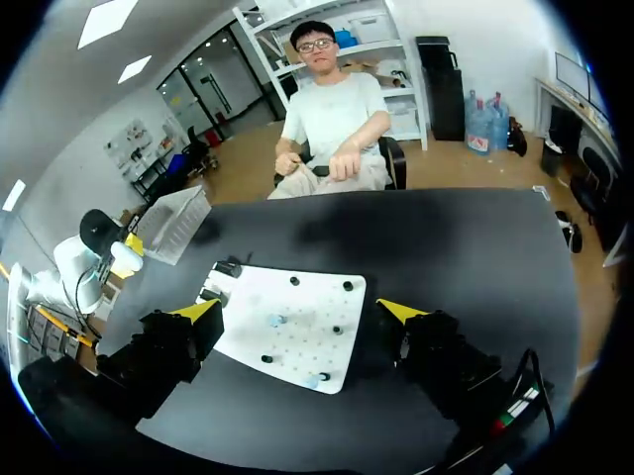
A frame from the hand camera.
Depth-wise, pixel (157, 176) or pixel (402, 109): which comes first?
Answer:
pixel (402, 109)
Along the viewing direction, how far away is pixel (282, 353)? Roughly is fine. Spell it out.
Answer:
twenty-four centimetres
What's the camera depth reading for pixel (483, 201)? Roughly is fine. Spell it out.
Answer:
twenty-six centimetres
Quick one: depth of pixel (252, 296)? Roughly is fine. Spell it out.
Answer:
thirty-two centimetres
